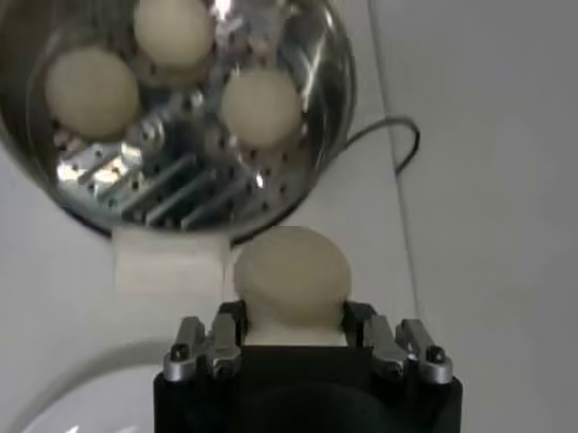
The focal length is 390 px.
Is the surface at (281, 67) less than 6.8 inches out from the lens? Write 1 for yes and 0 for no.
0
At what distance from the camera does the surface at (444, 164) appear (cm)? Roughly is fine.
58 centimeters
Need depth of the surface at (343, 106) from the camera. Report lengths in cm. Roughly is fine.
33 centimeters
